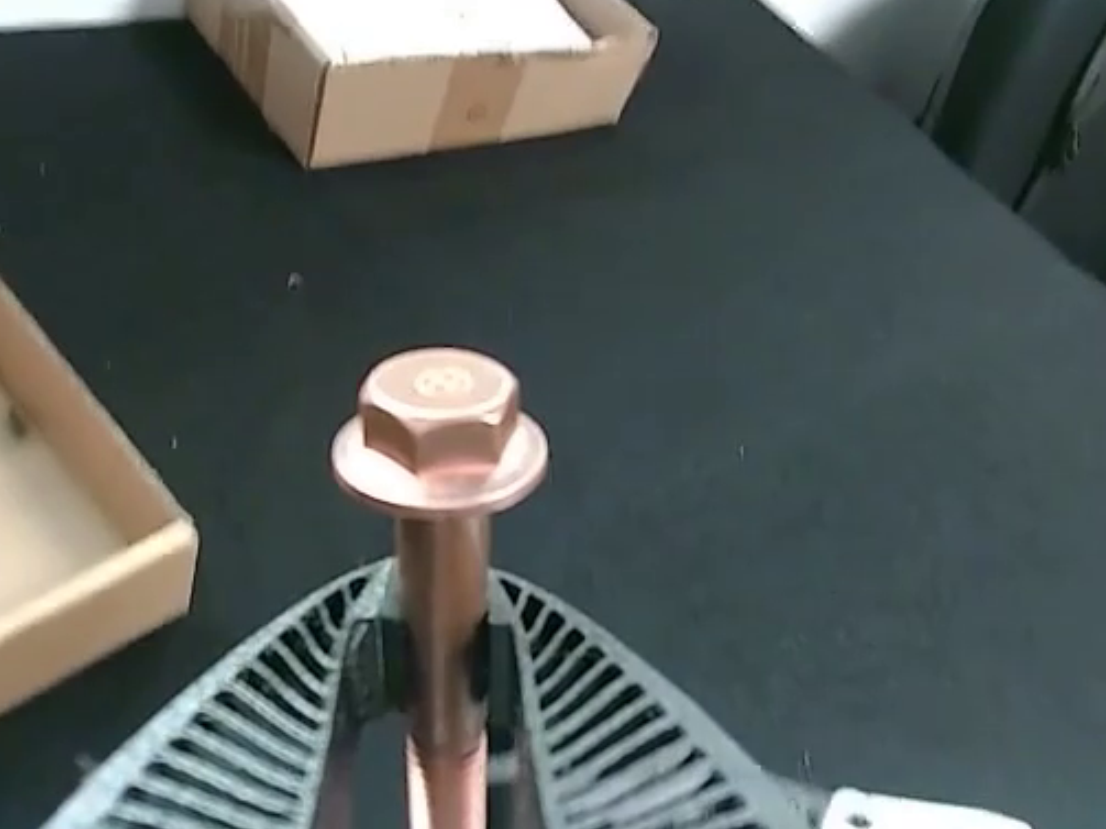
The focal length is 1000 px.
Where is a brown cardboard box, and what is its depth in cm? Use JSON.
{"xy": [341, 113], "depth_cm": 43.0}
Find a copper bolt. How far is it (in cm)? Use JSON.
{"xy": [440, 449], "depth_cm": 10.0}
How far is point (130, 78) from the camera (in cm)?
43.6
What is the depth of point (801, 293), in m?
0.520
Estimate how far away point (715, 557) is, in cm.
37.5
